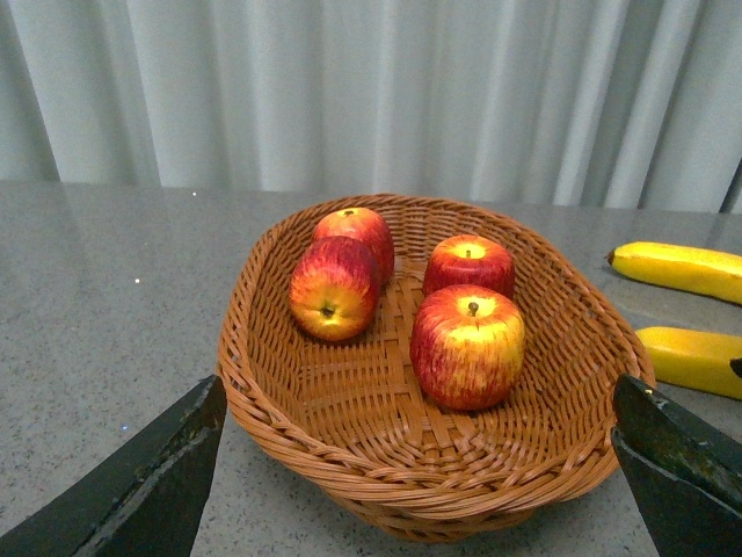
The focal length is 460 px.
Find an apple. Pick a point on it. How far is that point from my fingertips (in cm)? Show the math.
Where the fingertips would meet: at (411, 383), depth ≈ 10.2 cm
Apple: at (467, 341), depth ≈ 25.1 cm
Forward = object depth − fingertip depth = 25.1 − 10.2 = 14.9 cm
Right of the fingertips ≈ 4.4 cm
Down from the fingertips ≈ 0.9 cm
Distance = √(forward² + right² + down²) = √(14.9² + 4.4² + 0.9²) = 15.6 cm
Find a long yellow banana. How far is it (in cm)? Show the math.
Location: (691, 269)
Edges: (672, 287), (681, 246)
Size in the image = √((681 − 672)² + (287 − 246)²) = 42 px
Physical size ≈ 4.0 cm
Depth = focal length × physical size / size in the image = 460 × 4.0 / 42 = 43.8 cm
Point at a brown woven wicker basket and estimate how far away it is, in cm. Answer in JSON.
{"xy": [377, 441], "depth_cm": 25.9}
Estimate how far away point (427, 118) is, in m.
0.635
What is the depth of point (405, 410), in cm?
28.0
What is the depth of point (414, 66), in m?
0.589
